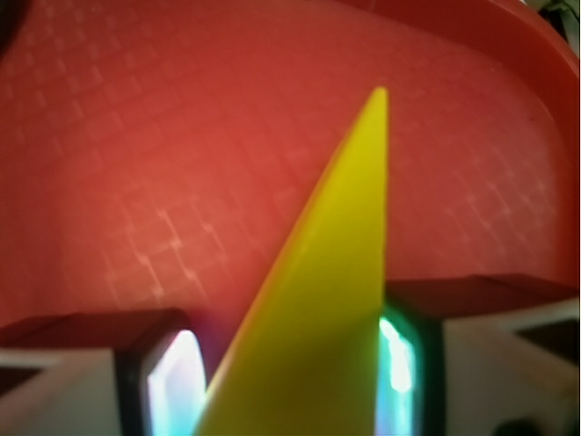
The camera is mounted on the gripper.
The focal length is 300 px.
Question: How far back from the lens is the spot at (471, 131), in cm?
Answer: ~8.7 cm.

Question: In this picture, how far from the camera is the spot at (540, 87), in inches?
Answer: ~3.4 in.

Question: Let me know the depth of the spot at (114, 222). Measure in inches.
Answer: ~2.9 in.

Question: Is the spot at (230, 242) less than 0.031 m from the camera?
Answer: No.

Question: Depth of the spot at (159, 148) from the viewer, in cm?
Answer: ~7.9 cm.

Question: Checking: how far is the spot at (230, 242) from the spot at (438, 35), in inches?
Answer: ~3.6 in.

